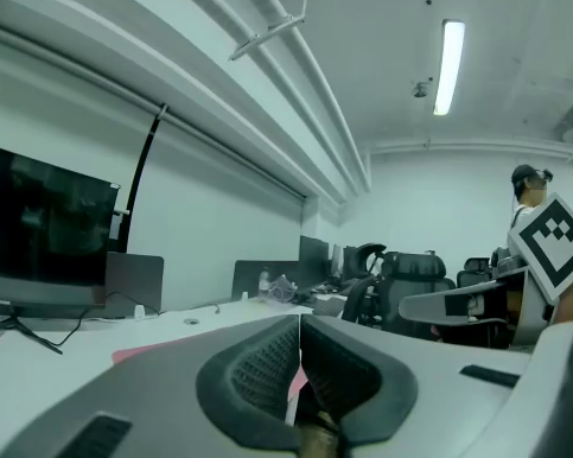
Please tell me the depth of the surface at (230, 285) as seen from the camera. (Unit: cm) 134 cm.
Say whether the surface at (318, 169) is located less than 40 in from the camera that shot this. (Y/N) N
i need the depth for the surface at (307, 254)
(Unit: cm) The depth is 107 cm.
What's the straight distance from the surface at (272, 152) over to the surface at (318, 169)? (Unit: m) Best guess: 0.72 m.
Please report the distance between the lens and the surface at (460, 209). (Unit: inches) About 80 in from the camera.
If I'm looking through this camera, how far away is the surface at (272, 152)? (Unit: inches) Approximately 57 in.
